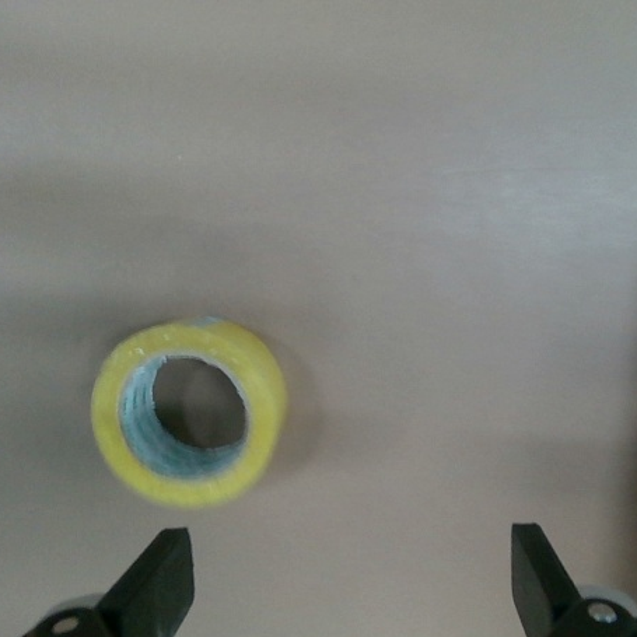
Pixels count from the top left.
To get my fingers lined up with the tape at (x=171, y=472), which way and how far do I move sideways in cm? Tell me briefly.
Just about 11.8 cm to the left.
How far does the TCP still need to travel forward to reach the level of the tape at (x=171, y=472) in cm? Tell me briefly.
About 15.7 cm.
